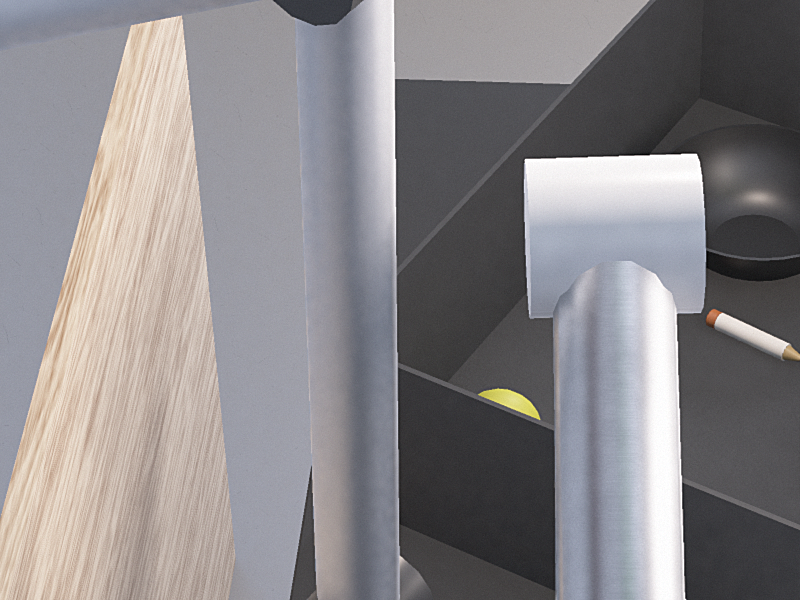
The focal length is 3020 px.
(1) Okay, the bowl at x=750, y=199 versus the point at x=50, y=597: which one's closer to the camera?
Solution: The point at x=50, y=597.
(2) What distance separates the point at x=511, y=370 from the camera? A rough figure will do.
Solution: About 2.5 metres.
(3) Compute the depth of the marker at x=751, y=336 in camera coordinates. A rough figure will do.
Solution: About 2.5 metres.
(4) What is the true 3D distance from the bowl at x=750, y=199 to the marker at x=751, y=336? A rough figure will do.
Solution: About 0.2 metres.
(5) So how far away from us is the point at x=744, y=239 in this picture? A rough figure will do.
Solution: About 2.6 metres.
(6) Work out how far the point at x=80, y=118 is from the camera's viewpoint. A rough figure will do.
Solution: About 3.9 metres.
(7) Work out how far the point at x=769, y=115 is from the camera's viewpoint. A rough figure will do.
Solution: About 2.7 metres.
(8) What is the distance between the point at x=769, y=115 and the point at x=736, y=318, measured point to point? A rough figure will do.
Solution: About 0.3 metres.
